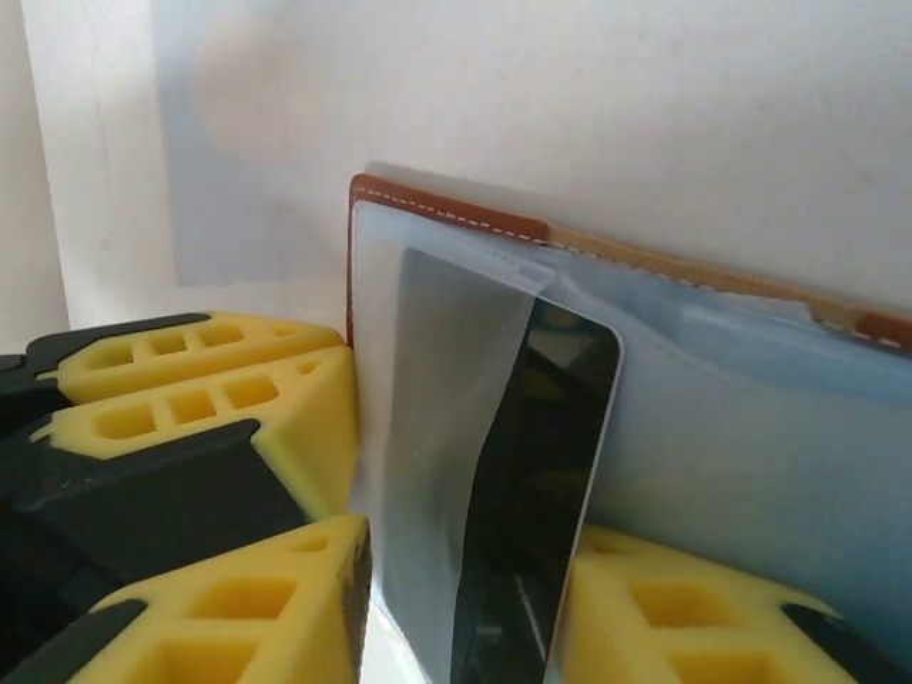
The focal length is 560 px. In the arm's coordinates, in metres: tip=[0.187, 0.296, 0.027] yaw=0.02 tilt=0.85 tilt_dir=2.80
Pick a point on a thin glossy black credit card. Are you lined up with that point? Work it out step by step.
Thin glossy black credit card: pixel (539, 455)
Where the gripper would land if lowered straight down: (491, 527)
Gap right in the image ≈ 0.008 m
Gap up in the image ≈ 0.016 m
Image right, in the arm's axes = (cos(yaw), sin(yaw)) = (cos(0.02), sin(0.02)) = (1.000, 0.020)
Image up, in the arm's axes = (-sin(yaw), cos(yaw)) = (-0.020, 1.000)
Move = gap right × image right + gap up × image up = 0.008 × (1.000, 0.020) + 0.016 × (-0.020, 1.000) = (0.008, 0.016) m
New position = tip + move = (0.187, 0.296) + (0.008, 0.016) = (0.195, 0.312) m
Distance to move = √(0.008² + 0.016²) = 0.018 m
Lined up (within 0.02 m)? 0.018 < 0.02, so yes
